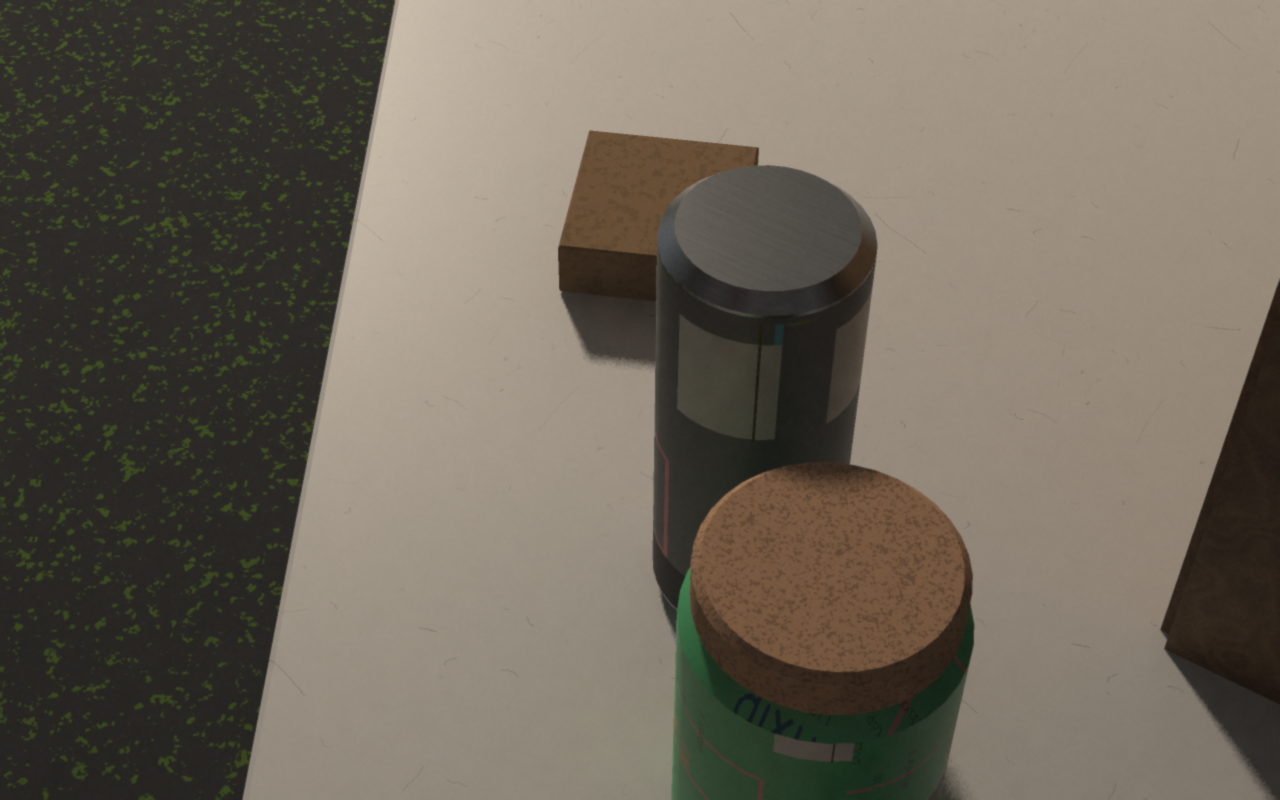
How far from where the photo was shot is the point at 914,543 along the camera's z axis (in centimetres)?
42.5

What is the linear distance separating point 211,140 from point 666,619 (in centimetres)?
136.4

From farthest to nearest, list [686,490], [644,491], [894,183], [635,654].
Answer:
[894,183] > [644,491] > [635,654] > [686,490]

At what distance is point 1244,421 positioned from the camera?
1.552ft

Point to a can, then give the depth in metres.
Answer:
(752,341), 0.455 metres

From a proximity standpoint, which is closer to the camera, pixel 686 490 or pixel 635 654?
pixel 686 490

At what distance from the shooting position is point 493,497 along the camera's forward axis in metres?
0.580

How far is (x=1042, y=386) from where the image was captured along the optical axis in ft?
2.007

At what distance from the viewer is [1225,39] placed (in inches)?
28.96

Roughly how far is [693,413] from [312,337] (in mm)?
1193

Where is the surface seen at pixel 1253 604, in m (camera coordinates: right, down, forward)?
(0.162, 0.054, 0.512)

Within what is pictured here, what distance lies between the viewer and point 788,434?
0.479 meters

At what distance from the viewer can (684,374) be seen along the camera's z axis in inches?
18.70

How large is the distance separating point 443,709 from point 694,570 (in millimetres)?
134

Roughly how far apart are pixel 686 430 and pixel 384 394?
151 millimetres

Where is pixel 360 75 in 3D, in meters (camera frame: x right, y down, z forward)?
(-0.272, -0.316, 1.882)

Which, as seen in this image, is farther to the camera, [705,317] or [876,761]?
[705,317]

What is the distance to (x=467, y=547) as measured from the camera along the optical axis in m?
0.567
